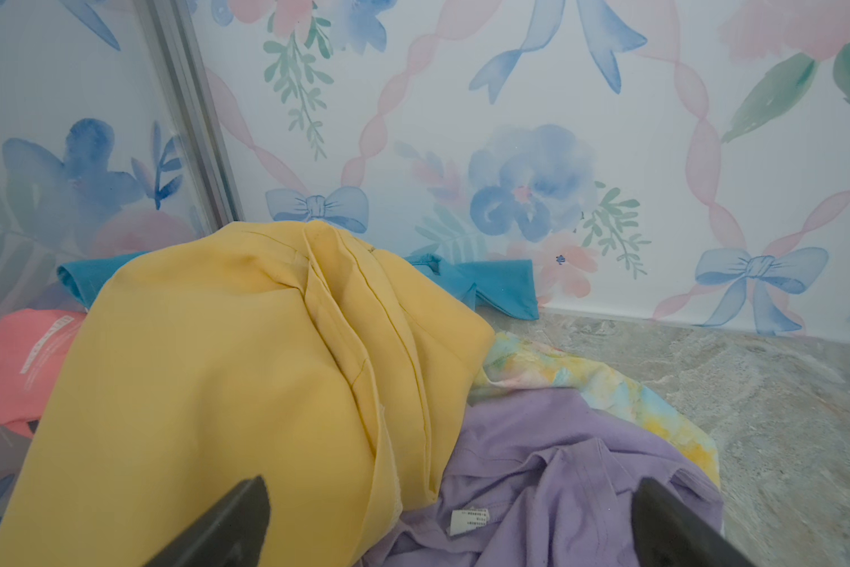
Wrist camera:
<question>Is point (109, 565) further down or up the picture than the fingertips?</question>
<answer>Point (109, 565) is further down in the picture.</answer>
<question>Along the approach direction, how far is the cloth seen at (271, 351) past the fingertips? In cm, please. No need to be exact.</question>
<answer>It's 13 cm.</answer>
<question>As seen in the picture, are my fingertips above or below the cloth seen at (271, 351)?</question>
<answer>In the picture, the fingertips are below the cloth seen at (271, 351).</answer>
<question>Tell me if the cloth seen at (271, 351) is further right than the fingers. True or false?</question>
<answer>False</answer>
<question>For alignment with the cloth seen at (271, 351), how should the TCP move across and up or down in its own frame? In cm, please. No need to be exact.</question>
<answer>Shift 11 cm left and 5 cm down.</answer>
